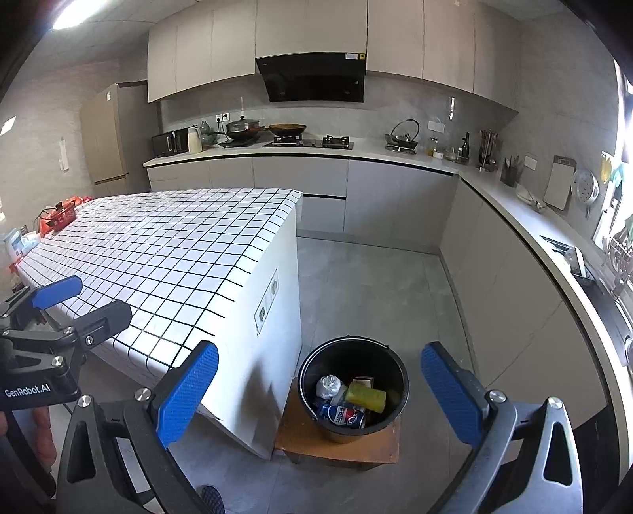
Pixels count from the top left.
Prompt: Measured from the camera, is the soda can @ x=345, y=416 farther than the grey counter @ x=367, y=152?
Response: no

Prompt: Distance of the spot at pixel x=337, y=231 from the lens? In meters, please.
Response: 2.041 meters

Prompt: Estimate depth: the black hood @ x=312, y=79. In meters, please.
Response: 1.567 meters

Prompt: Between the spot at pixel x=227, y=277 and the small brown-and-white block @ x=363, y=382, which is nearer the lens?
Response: the spot at pixel x=227, y=277

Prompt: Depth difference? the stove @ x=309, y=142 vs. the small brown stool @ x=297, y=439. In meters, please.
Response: 1.271 meters

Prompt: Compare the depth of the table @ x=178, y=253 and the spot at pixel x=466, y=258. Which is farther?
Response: the spot at pixel x=466, y=258

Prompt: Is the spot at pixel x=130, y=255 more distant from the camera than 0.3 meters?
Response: yes

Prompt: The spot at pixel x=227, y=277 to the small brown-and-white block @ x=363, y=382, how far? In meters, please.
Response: 0.422 meters

